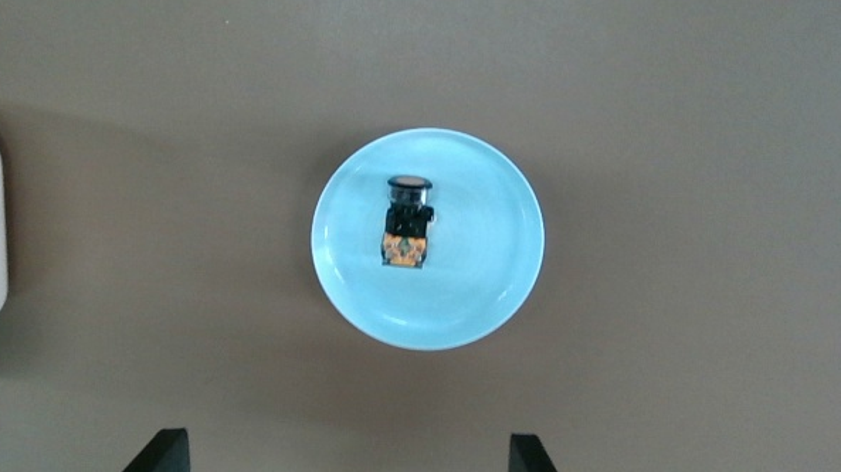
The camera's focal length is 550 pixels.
If you want to line up with the blue plate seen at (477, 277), is it a left or a right move?
[a] left
[b] right

[b] right

In the direction the gripper is pointing, how far off is the blue plate?
[a] 15 cm
[b] 58 cm
[c] 30 cm
[d] 112 cm

[c] 30 cm

